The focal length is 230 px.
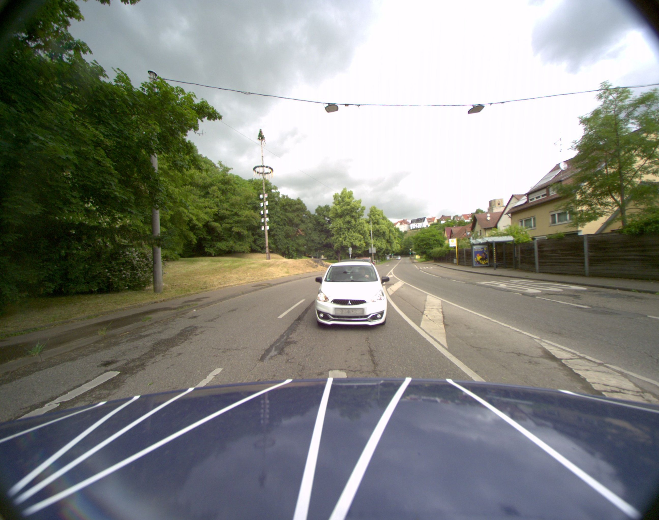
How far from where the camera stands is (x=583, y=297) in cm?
808

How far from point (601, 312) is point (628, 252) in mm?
6163

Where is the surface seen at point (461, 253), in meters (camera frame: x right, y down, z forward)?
(16.19, -1.13, 28.73)

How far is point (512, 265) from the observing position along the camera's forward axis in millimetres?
19227

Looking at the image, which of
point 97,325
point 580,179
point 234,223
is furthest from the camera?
point 234,223

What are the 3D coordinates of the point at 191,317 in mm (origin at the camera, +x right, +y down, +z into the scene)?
(-4367, 1725, 7230)

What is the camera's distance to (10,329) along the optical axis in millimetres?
5872

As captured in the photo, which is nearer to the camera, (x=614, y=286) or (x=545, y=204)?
(x=614, y=286)

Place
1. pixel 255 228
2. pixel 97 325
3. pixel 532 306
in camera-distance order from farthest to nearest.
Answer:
pixel 255 228, pixel 532 306, pixel 97 325

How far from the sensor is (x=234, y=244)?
38.5 meters

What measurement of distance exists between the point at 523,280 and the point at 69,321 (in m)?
19.2

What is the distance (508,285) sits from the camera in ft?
39.0

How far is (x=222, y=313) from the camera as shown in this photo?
774cm

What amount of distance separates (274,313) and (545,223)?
3175 cm

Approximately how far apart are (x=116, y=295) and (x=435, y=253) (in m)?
45.3

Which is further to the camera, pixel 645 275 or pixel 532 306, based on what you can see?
pixel 645 275

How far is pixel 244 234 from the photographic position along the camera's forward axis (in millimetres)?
40667

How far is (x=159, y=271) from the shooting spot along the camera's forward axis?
398 inches

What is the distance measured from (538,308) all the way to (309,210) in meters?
59.8

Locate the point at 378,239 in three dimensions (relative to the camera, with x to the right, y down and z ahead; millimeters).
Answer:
(12015, -5753, 58673)

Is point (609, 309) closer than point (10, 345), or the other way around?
point (10, 345)

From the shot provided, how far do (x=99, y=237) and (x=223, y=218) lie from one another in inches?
1285

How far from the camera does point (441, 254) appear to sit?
40336mm
